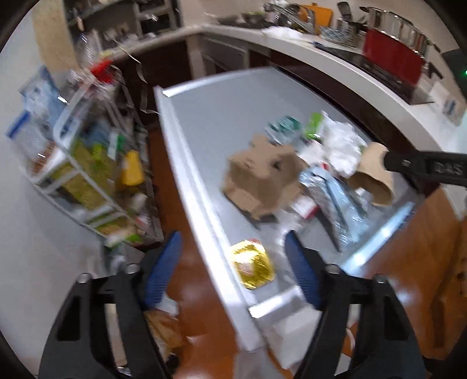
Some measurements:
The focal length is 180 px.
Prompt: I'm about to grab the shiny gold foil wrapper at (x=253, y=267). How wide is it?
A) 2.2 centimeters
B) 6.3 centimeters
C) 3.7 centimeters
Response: C) 3.7 centimeters

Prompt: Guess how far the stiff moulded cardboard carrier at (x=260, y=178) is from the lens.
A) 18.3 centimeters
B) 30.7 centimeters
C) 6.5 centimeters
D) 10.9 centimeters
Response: A) 18.3 centimeters

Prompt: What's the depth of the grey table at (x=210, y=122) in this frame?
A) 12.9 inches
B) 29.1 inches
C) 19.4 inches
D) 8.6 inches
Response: A) 12.9 inches

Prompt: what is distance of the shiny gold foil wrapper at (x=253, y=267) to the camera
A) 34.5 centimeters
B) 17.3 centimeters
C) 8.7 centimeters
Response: B) 17.3 centimeters

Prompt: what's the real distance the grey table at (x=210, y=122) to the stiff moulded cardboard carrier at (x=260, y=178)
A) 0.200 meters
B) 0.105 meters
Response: A) 0.200 meters

